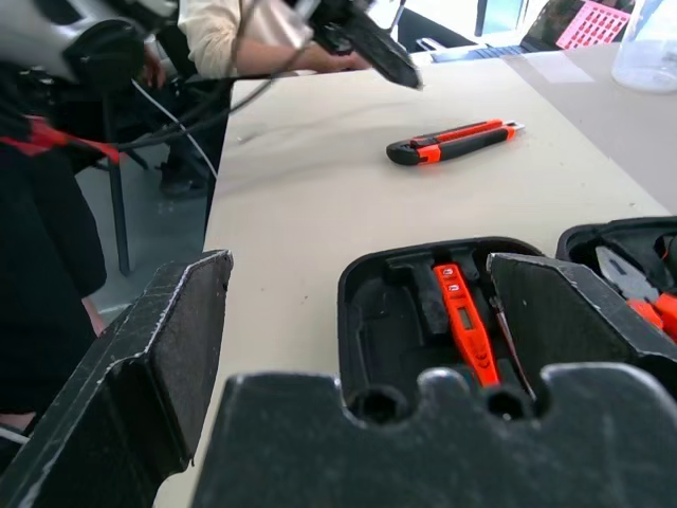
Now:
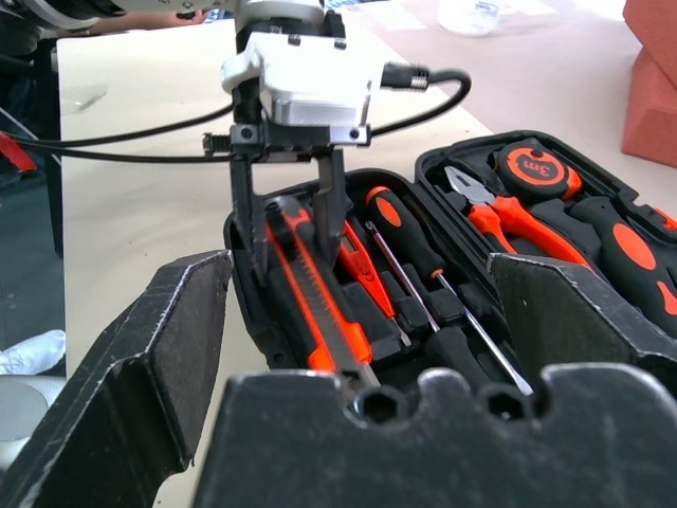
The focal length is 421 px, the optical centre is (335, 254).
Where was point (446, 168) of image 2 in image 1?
[598, 249]
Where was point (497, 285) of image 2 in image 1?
on the gripper
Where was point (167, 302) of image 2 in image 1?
on the gripper
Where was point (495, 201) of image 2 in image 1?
[659, 299]
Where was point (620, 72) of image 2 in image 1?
out of view
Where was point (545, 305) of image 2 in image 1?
on the gripper
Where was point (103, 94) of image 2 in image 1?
[262, 132]
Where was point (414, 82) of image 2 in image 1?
moved
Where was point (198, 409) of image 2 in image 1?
on the gripper
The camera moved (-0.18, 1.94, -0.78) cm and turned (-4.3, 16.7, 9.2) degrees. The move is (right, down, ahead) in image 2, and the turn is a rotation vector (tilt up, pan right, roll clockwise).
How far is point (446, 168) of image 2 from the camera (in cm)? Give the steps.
In image 1: (598, 249)
Lens distortion: small
Corrected for the turn = (598, 249) rotated by (4.3, -16.7, -9.2) degrees = (446, 192)
Disparity in y = 192 - 168 = 24 px
Pixels from centre = 192 - 254 = -62 px
Depth = (focal length · move down - pixels from centre · move ahead) / disparity = (421 · 1.94 - (-62) · (-0.78)) / 24 = (816.74 - 48.36) / 24 = 768.38 / 24 = 32.0 cm
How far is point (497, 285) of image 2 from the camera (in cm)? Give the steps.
In image 1: it moves with the camera, so can't triangulate
Depth by eye ≈ 9.8 cm
